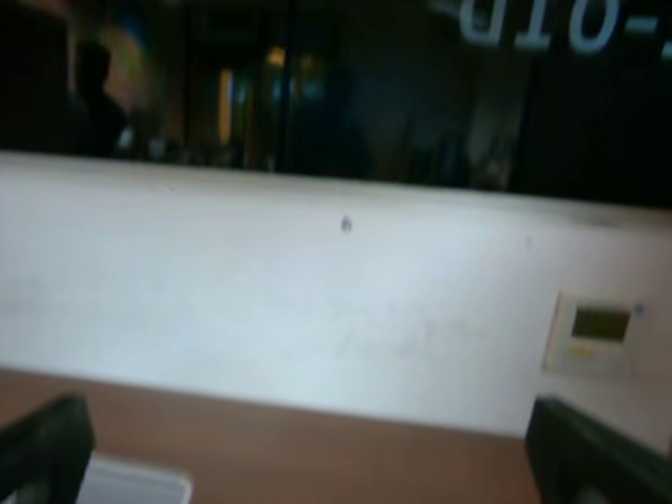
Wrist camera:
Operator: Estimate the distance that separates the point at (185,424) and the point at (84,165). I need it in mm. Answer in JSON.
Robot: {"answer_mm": 458}
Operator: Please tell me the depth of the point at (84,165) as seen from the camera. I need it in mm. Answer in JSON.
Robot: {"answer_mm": 725}
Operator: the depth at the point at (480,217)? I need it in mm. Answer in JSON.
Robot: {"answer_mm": 698}
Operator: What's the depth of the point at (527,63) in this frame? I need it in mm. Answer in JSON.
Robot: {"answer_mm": 681}
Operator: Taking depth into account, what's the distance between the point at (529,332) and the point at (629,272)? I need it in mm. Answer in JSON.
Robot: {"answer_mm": 167}
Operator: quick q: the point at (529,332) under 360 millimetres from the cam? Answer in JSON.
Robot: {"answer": false}
